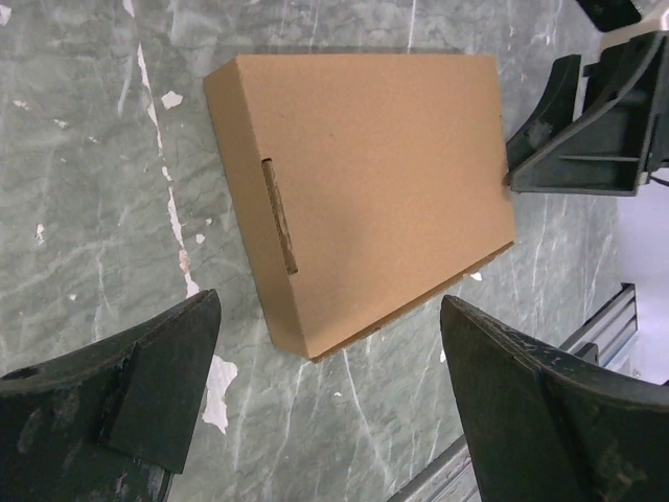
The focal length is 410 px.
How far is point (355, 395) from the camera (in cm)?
24.6
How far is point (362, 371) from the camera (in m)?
0.249
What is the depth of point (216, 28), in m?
0.186
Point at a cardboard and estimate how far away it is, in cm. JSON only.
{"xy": [366, 161], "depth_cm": 20.1}
